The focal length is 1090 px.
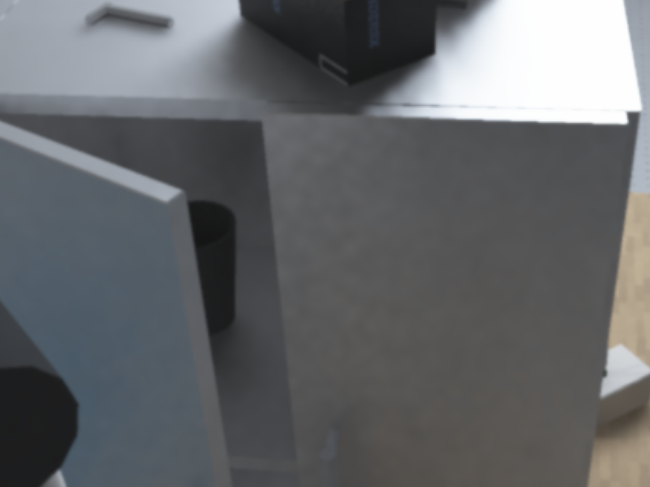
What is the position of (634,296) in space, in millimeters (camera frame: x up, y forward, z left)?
(-71, 1447, -414)

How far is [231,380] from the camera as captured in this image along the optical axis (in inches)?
35.20

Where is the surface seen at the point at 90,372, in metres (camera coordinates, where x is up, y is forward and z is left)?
(-0.083, 0.701, 0.151)

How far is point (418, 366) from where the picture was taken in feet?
2.374

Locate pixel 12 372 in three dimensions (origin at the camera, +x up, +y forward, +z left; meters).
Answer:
(-0.045, 0.379, 0.108)

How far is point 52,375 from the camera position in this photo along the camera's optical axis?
15.37 inches

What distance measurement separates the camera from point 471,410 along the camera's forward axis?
2.432 ft

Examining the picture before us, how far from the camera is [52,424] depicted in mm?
401

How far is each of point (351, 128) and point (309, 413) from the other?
0.237 m

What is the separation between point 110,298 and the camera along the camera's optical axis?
0.637 metres

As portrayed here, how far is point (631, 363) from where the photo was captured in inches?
50.10

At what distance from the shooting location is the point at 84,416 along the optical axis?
0.741m

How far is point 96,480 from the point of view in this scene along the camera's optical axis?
2.572 feet
